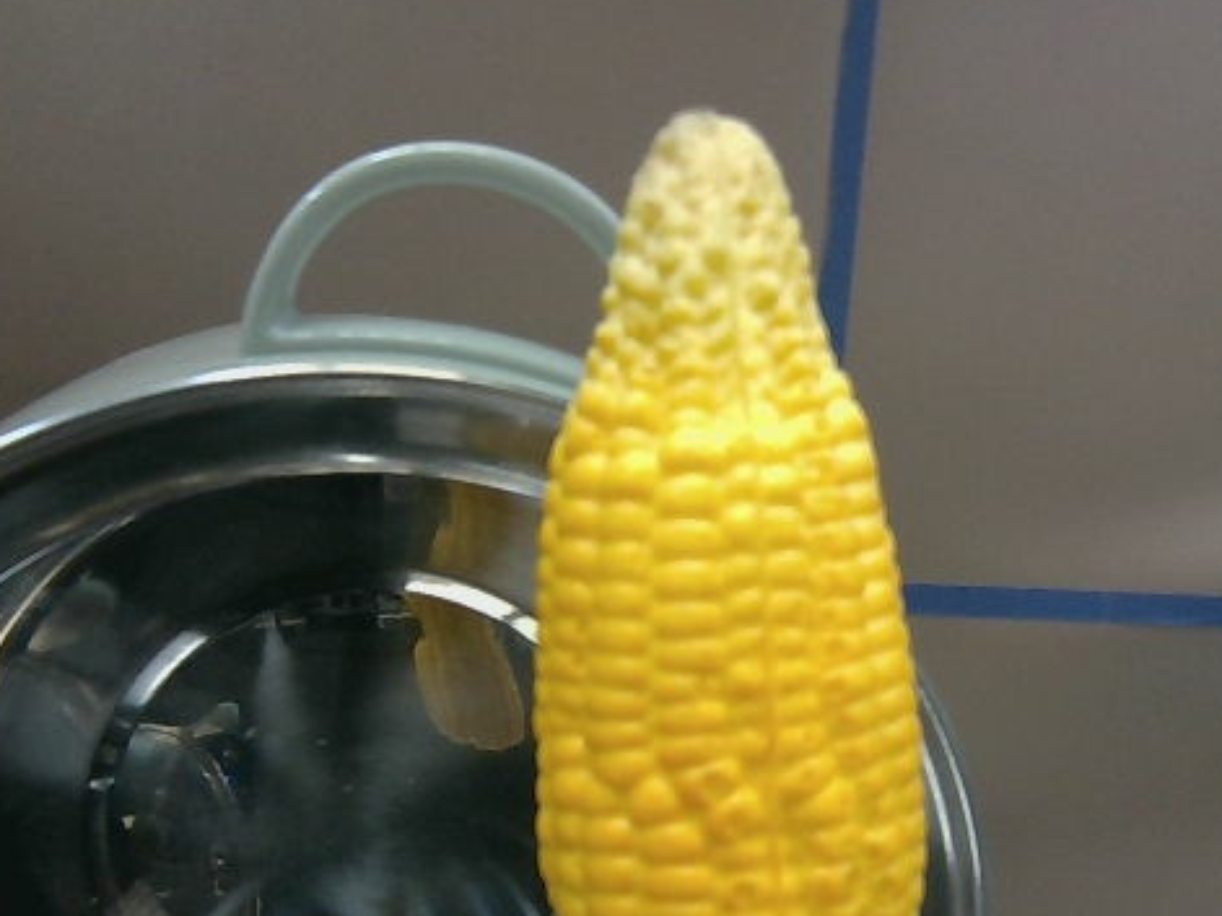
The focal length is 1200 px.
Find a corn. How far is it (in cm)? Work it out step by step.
Pixel: (727, 730)
Edges: (539, 678), (913, 668)
Size in pixels = √((913 - 539)² + (678 - 668)²) = 374 px
True size ≈ 4.2 cm
Distance = focal length · true size / size in pixels = 1200 · 4.2 / 374 = 13.5 cm
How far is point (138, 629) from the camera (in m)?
0.279
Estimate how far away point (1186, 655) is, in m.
0.400
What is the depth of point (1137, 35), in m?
0.346
